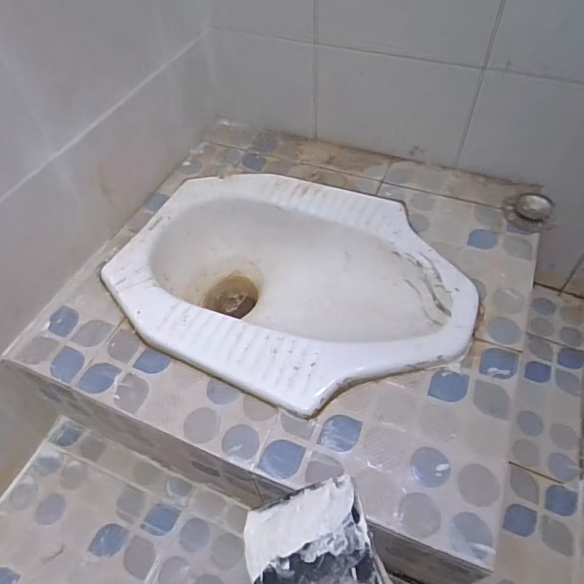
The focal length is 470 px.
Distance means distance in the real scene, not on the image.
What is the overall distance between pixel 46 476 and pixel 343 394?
46.1 cm

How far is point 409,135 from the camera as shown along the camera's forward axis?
0.78m

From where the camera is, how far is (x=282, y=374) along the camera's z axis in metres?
0.55

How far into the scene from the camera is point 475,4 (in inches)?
24.30

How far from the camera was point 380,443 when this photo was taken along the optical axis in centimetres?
51.0

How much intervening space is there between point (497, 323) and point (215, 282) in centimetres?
44.3

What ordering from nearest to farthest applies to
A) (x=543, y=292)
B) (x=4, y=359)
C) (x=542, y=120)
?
(x=4, y=359), (x=542, y=120), (x=543, y=292)

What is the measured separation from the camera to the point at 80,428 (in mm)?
716

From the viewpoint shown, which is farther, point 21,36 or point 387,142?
point 387,142

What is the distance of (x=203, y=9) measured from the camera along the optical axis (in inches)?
28.83

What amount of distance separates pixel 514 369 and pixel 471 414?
3.21 inches

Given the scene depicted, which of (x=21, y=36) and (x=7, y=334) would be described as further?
(x=7, y=334)

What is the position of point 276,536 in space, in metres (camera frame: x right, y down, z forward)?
(-0.009, 0.148, 0.284)

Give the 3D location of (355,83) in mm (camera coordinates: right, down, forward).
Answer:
(101, -331, 745)

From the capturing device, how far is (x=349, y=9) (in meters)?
0.68

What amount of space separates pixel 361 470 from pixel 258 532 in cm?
22.5

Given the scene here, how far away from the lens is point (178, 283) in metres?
0.74

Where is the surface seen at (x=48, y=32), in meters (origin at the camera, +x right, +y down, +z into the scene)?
(-0.281, -0.300, 0.540)

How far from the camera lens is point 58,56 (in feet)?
1.86

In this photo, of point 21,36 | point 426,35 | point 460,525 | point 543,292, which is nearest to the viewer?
point 460,525

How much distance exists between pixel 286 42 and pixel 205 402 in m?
0.57

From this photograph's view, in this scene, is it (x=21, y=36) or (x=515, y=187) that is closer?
(x=21, y=36)

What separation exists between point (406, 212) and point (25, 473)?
26.81 inches
